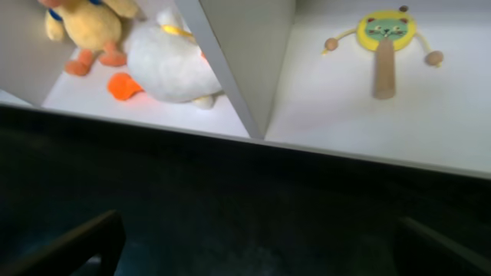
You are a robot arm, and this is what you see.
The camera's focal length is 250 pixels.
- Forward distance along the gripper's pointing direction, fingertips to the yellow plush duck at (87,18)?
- 26.0 cm.
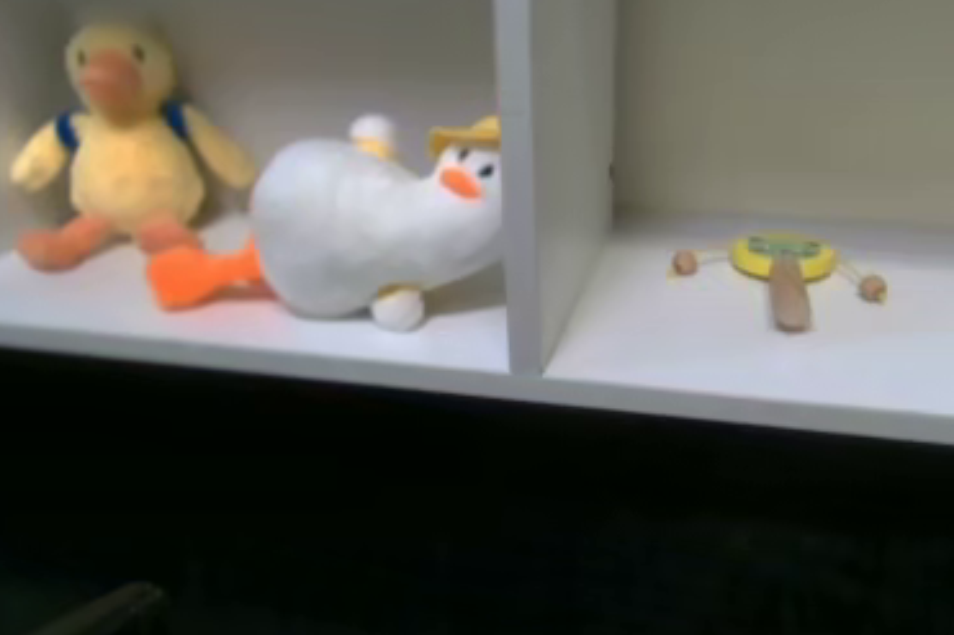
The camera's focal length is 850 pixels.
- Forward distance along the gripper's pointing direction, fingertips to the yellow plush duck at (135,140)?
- 36.1 cm.
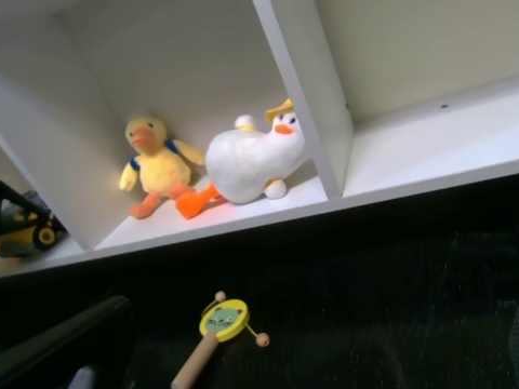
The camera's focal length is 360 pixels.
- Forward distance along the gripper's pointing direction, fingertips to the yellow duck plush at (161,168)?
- 34.6 cm.
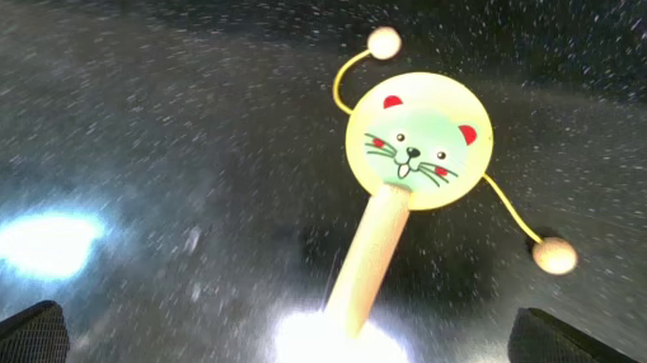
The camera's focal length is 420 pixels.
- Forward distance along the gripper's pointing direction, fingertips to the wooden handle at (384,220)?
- 5.0 cm.
